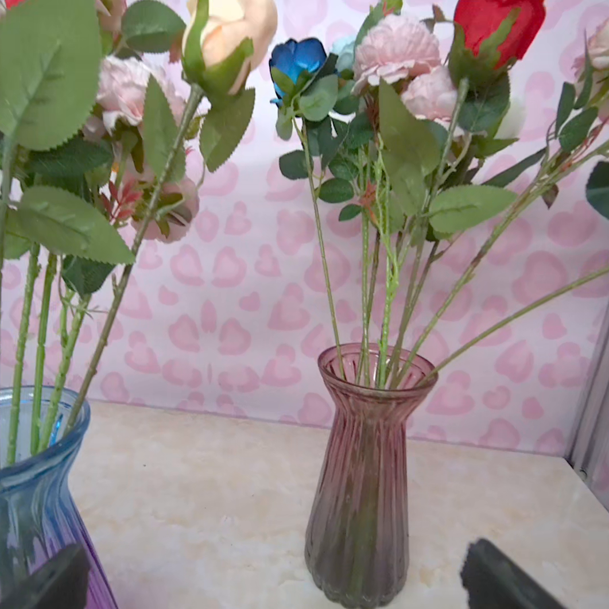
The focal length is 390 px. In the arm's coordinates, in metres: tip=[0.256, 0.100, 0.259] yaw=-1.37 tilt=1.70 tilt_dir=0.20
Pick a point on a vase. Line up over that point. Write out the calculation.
Vase: at (355, 541)
Where the gripper would land: below the image
Gap right in the image ≈ 0.077 m
Gap up in the image ≈ 0.191 m
Image right, in the arm's axes = (cos(yaw), sin(yaw)) = (cos(-1.37), sin(-1.37)) = (0.199, -0.980)
Image up, in the arm's axes = (-sin(yaw), cos(yaw)) = (0.980, 0.199)
Move = gap right × image right + gap up × image up = 0.077 × (0.199, -0.980) + 0.191 × (0.980, 0.199) = (0.203, -0.037) m
New position = tip + move = (0.256, 0.100) + (0.203, -0.037) = (0.459, 0.063) m
Length of the move = √(0.203² + (-0.037)²) = 0.206 m
Already lined up (within 0.02 m)? 0.206 ≥ 0.02, so no
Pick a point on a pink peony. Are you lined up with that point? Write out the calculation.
Pink peony: at (398, 51)
Where the gripper would land: below the image
Gap right in the image ≈ 0.105 m
Gap up in the image ≈ 0.298 m
Image right, in the arm's axes = (cos(yaw), sin(yaw)) = (cos(-1.37), sin(-1.37)) = (0.199, -0.980)
Image up, in the arm's axes = (-sin(yaw), cos(yaw)) = (0.980, 0.199)
Move = gap right × image right + gap up × image up = 0.105 × (0.199, -0.980) + 0.298 × (0.980, 0.199) = (0.313, -0.044) m
New position = tip + move = (0.256, 0.100) + (0.313, -0.044) = (0.569, 0.056) m
Length of the move = √(0.313² + (-0.044)²) = 0.316 m
Lined up (within 0.02 m)? 0.316 ≥ 0.02, so no
